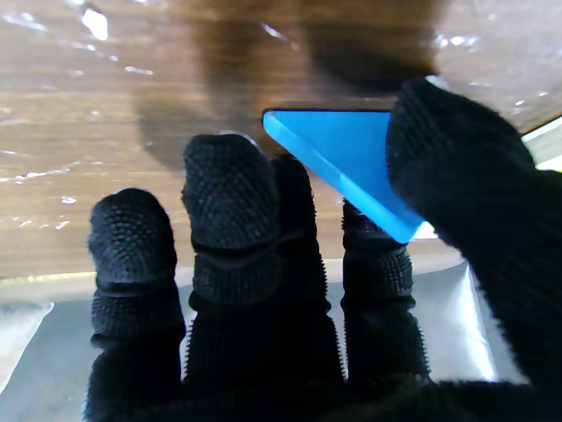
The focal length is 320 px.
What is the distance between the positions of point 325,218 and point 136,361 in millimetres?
134

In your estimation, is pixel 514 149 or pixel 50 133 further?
pixel 50 133

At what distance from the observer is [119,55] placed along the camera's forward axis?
5.8 cm

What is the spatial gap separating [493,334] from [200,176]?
0.553 meters

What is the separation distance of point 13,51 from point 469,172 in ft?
0.280

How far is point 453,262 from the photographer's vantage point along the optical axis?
0.517m

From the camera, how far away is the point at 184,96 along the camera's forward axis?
70 millimetres

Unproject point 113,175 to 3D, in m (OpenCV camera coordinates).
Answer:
(-0.058, -0.012, 0.109)

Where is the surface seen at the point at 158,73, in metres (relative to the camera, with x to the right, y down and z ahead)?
(-0.024, -0.027, 0.063)

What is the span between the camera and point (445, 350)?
0.456m

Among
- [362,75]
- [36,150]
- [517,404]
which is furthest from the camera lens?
[36,150]

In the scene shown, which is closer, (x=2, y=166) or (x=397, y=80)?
(x=397, y=80)

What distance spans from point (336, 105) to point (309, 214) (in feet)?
0.133

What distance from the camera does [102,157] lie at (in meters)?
0.096

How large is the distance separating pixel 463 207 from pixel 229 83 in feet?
0.174

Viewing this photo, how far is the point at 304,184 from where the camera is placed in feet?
0.357

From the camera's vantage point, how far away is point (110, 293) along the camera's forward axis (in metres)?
0.093

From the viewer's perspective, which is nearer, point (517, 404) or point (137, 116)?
point (517, 404)

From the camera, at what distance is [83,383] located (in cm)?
38.1

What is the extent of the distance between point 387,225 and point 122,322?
0.269 ft

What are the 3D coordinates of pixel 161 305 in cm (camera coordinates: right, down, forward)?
(-3.7, 2.9, 9.8)

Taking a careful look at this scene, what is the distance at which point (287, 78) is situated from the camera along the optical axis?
2.66 inches

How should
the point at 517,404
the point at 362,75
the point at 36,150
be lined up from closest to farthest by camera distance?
the point at 517,404
the point at 362,75
the point at 36,150
